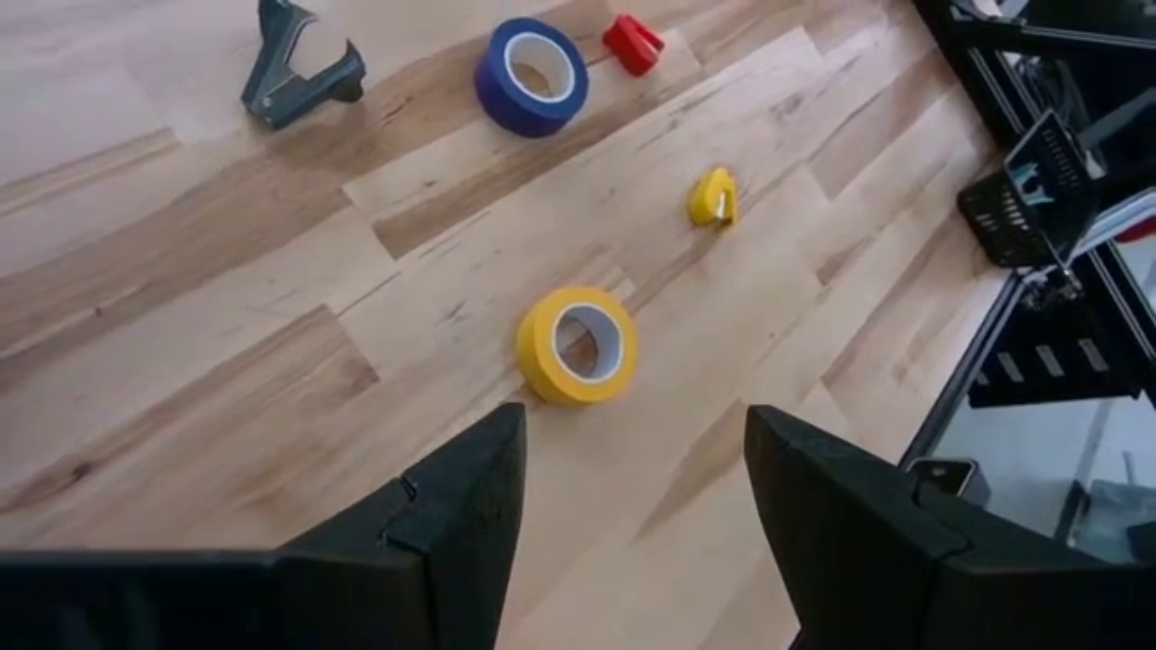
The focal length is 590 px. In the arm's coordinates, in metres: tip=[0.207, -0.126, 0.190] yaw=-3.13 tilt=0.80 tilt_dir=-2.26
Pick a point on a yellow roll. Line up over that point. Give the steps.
Yellow roll: pixel (578, 343)
Going straight down, the gripper lands at: (366, 455)
Offset right in the image ≈ 0.109 m
Offset up in the image ≈ 0.063 m
Image right, in the arm's axes = (cos(yaw), sin(yaw)) = (cos(-3.13), sin(-3.13)) = (-1.000, -0.012)
Image up, in the arm's axes = (-sin(yaw), cos(yaw)) = (0.012, -1.000)
Move = offset right × image right + offset up × image up = 0.109 × (-1.000, -0.012) + 0.063 × (0.012, -1.000) = (-0.108, -0.064) m
Target = tip + move = (0.207, -0.126) + (-0.108, -0.064) = (0.099, -0.190) m
Distance to move = √((-0.108)² + (-0.064)²) = 0.126 m
Lined up to begin with (within 0.02 m)? 0.126 ≥ 0.02, so no
